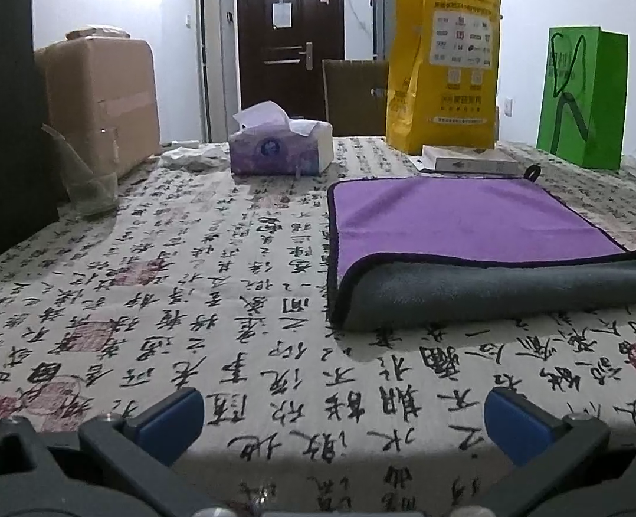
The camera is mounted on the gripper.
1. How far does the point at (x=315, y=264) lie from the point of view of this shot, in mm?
357 mm
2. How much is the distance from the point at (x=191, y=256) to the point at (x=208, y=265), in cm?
2.8 cm
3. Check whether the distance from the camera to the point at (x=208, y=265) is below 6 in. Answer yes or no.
no
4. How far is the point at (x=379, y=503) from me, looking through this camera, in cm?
18.6 cm
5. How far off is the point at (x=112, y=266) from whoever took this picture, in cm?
37.2 cm
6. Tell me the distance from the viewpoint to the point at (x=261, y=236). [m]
0.413 m
